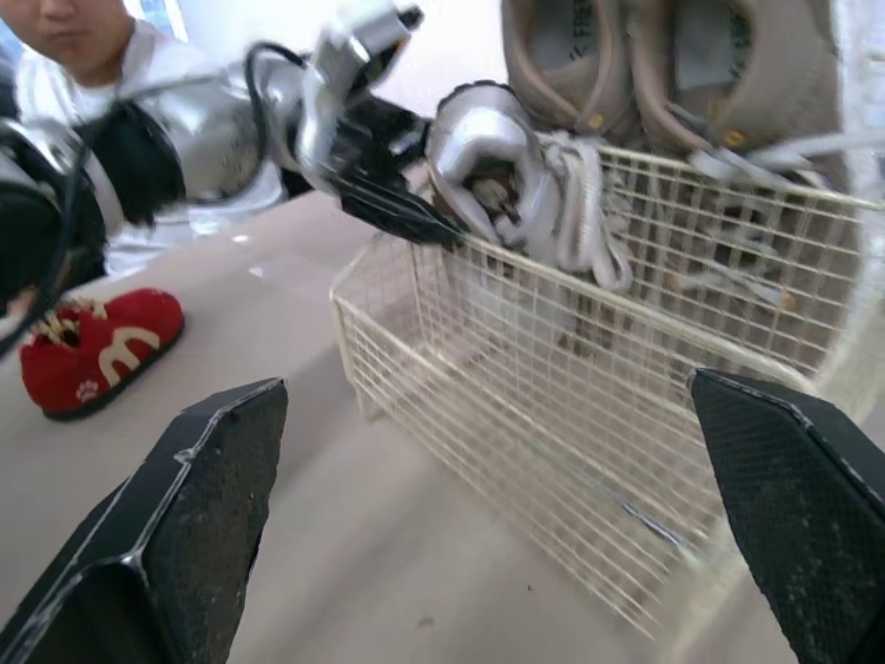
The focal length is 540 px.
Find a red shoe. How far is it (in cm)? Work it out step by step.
Pixel: (90, 346)
Edge pixels: (33, 399), (155, 290)
Size in the image = √((155 − 33)² + (399 − 290)²) = 164 px
Actual size ≈ 13.5 cm
Depth = focal length × actual size / size in the image = 540 × 13.5 / 164 = 44.5 cm
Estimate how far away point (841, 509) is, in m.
0.063
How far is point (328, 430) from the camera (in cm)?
37.6
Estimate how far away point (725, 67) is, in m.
0.255
